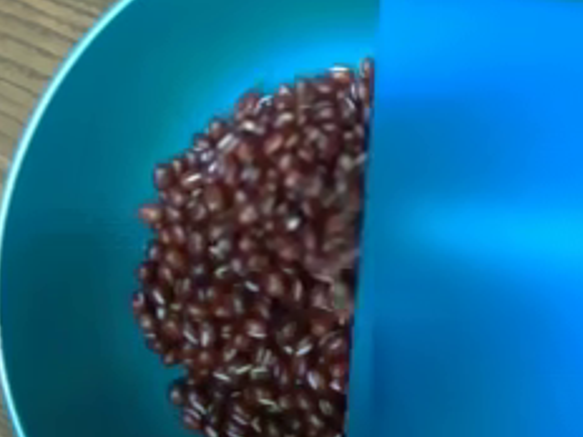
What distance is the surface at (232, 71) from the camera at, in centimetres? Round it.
22 centimetres.
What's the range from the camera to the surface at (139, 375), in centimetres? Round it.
The depth is 21 centimetres.
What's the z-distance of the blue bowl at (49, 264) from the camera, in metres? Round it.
I'd say 0.19 metres.
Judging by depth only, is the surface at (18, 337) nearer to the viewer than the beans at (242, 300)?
yes
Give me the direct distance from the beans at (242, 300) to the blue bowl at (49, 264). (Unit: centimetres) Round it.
They're about 5 centimetres apart.
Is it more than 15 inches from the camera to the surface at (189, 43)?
no
